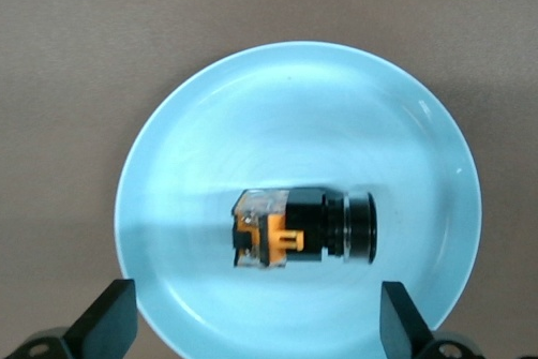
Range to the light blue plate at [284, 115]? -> 21.4 cm
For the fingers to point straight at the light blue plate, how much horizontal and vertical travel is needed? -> Right: 1.0 cm and up: 7.4 cm
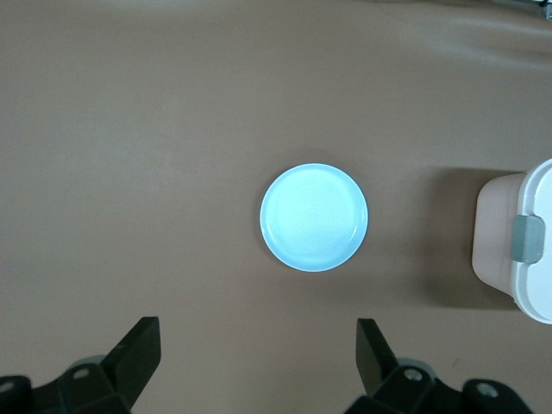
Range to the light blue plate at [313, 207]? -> 58.4 cm
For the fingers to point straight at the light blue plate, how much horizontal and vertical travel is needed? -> Right: 7.0 cm and up: 3.1 cm
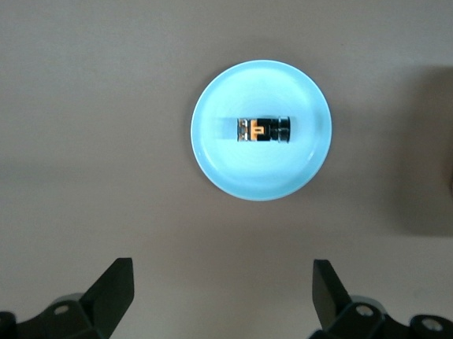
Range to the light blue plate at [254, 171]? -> 42.8 cm
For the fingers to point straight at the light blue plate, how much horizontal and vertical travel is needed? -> Right: 2.7 cm and up: 2.4 cm
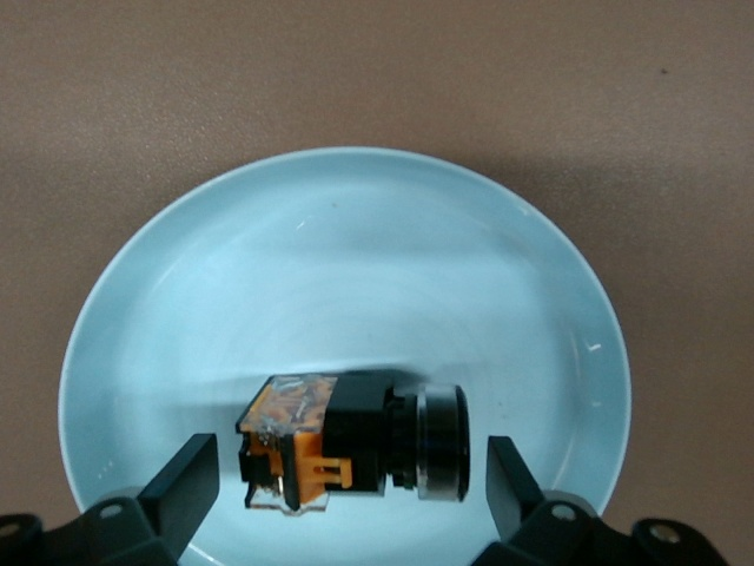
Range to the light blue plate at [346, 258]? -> 14.9 cm
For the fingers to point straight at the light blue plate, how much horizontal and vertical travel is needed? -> Left: 0.1 cm and up: 7.3 cm
